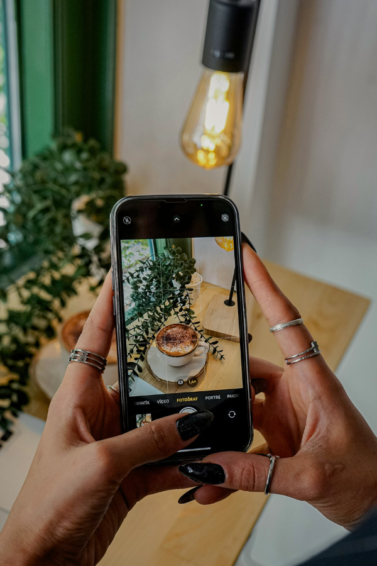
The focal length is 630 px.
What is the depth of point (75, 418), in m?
0.32
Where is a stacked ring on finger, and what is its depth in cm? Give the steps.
Pixel: (88, 358)
Edge pixels: (70, 353), (107, 364)
Size in the image = sqrt((107 - 70)^2 + (364 - 353)^2) = 39 px
True size: about 2.1 cm
Depth = focal length * true size / size in the image = 630 * 2.1 / 39 = 33.9 cm
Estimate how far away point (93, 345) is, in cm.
34.4
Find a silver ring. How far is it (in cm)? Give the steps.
Pixel: (270, 472)
Edge pixels: (266, 494), (273, 456)
Size in the image = sqrt((273 - 266)^2 + (494 - 456)^2) = 39 px
True size: about 2.0 cm
Depth = focal length * true size / size in the image = 630 * 2.0 / 39 = 32.3 cm
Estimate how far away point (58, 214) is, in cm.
50.9
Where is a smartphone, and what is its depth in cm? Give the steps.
Pixel: (182, 317)
Edge pixels: (165, 196), (201, 456)
Size in the image = sqrt((201 - 165)^2 + (456 - 196)^2) = 262 px
True size: about 14.3 cm
Depth = focal length * true size / size in the image = 630 * 14.3 / 262 = 34.4 cm
